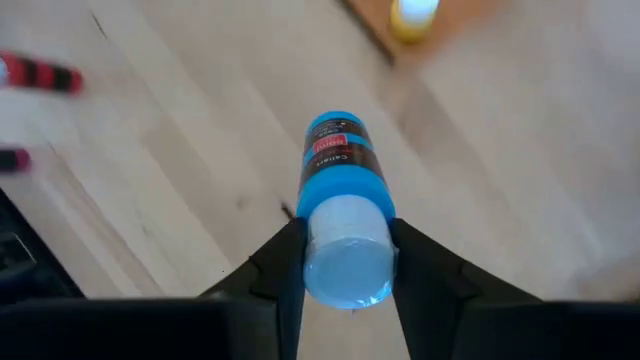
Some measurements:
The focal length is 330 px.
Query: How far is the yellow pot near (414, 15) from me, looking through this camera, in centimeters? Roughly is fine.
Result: 22 centimeters
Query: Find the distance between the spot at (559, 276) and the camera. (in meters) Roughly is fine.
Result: 0.33 meters
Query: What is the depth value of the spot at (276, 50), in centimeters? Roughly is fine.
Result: 33 centimeters
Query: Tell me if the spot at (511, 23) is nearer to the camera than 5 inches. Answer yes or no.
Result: no
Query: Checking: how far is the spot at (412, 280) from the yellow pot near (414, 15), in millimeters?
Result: 204 millimeters
